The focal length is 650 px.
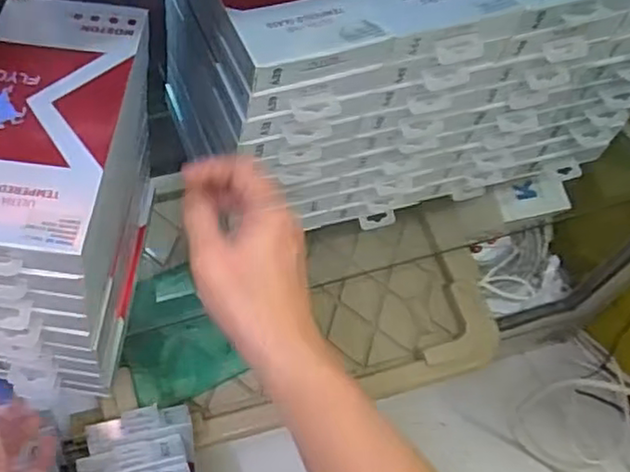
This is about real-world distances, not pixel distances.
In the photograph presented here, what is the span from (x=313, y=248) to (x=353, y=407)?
458 millimetres

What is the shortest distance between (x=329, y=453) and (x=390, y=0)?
1.009 feet

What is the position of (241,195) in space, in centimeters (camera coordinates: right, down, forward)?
(-4.9, -2.6, 41.8)

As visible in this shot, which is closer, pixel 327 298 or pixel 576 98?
pixel 576 98

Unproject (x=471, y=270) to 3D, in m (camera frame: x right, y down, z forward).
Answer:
(0.186, 0.041, 0.883)

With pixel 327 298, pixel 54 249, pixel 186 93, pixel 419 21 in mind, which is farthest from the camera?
pixel 327 298

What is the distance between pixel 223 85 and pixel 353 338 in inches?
15.77

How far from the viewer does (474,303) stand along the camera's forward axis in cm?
85.4

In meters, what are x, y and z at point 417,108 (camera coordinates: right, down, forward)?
(0.075, -0.100, 0.532)

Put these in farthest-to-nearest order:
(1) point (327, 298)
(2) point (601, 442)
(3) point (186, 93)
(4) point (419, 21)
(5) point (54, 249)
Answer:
(2) point (601, 442), (1) point (327, 298), (3) point (186, 93), (4) point (419, 21), (5) point (54, 249)

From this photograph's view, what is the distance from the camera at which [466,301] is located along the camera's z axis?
0.853 m

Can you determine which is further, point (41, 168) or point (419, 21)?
point (419, 21)

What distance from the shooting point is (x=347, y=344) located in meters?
0.794

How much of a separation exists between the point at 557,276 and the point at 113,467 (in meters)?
0.629

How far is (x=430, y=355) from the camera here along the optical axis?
0.821 metres

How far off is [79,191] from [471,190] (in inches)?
18.12

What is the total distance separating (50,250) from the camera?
0.328 meters

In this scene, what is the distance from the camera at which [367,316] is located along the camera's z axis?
81.9 cm

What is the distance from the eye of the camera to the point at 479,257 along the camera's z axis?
3.089 feet

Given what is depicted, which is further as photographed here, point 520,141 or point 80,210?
point 520,141

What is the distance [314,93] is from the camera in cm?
47.1

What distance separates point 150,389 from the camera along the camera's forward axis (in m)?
0.713

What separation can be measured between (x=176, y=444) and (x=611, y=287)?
1.765 ft
